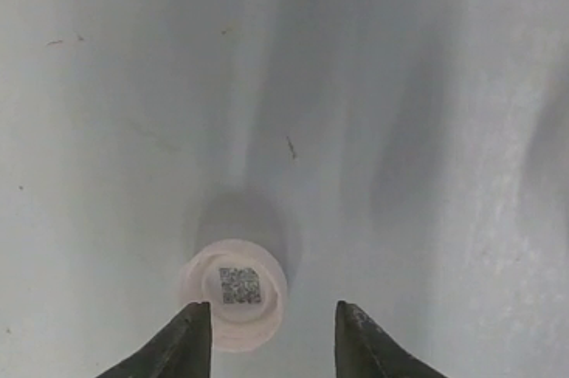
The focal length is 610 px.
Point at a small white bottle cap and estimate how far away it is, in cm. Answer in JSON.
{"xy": [233, 273], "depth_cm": 17.5}
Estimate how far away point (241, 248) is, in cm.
17.1
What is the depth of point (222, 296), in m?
0.178
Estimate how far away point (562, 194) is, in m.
0.149
